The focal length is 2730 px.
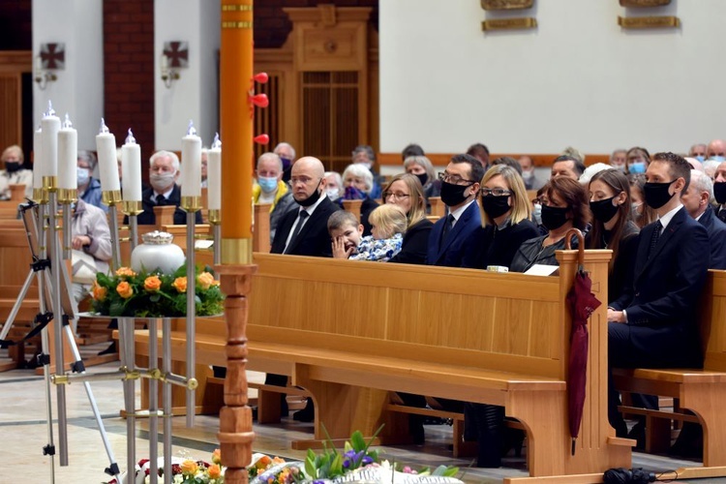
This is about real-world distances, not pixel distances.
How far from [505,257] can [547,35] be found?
1610 centimetres

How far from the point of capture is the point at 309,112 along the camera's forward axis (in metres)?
37.0

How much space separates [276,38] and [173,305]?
29481 millimetres

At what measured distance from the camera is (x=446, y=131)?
31266mm

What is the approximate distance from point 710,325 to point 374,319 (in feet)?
6.29

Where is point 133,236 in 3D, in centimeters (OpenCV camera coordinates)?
(-75, -2, 896)

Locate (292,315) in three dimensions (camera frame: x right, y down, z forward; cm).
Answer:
(-38, 40, 1478)

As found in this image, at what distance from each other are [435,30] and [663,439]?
18.0 m

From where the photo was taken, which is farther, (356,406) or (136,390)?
(136,390)

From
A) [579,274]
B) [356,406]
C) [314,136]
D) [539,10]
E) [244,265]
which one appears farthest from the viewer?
[314,136]

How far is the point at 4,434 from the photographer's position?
14.4 meters

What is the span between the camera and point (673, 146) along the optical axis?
2870cm

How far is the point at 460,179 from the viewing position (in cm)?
1485

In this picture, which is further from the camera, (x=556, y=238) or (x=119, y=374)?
(x=556, y=238)

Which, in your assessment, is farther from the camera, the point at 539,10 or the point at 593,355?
the point at 539,10

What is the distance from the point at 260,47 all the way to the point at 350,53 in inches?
75.3

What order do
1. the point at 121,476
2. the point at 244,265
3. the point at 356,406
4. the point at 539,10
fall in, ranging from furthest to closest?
the point at 539,10 > the point at 356,406 > the point at 121,476 > the point at 244,265

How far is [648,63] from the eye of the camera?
2878 centimetres

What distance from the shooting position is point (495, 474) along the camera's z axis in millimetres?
12367

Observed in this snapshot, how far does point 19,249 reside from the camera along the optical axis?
65.2 feet

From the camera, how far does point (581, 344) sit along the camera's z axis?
11.7 meters

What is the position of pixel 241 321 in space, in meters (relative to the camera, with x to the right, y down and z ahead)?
(-0.33, 0.22, 7.48)

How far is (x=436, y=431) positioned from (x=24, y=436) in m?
2.24
